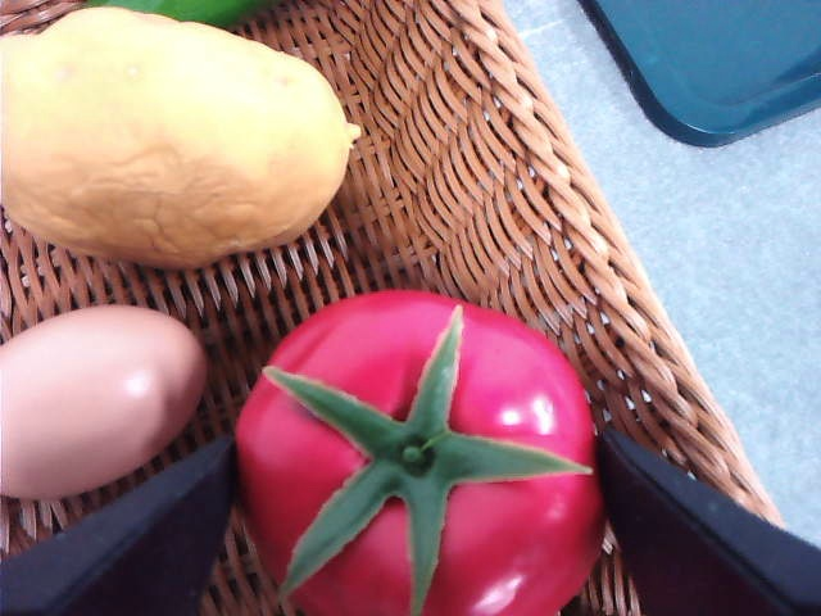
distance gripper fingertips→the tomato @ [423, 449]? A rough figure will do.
approx. 16 millimeters

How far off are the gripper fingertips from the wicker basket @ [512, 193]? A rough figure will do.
approx. 71 millimeters

